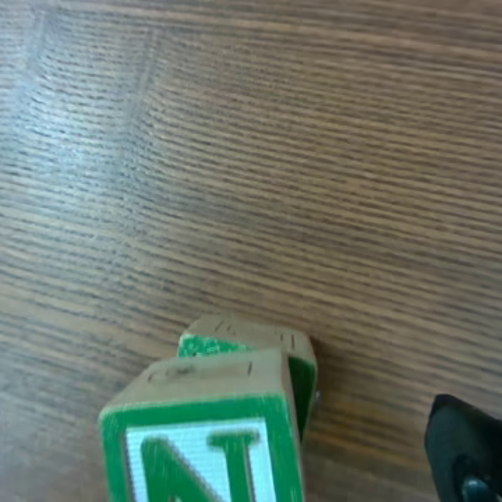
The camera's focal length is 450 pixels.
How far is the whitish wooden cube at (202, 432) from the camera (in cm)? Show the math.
Real size ≈ 3.0 cm
Opposite edges: (104, 442), (295, 423)
Apparent size = sqrt((295 - 104)^2 + (442 - 423)^2) = 192 px
Depth = focal length * real size / apparent size = 450 * 3.0 / 192 = 7.0 cm
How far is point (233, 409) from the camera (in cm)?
6.8
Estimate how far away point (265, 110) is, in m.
0.128
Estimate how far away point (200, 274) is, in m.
0.132
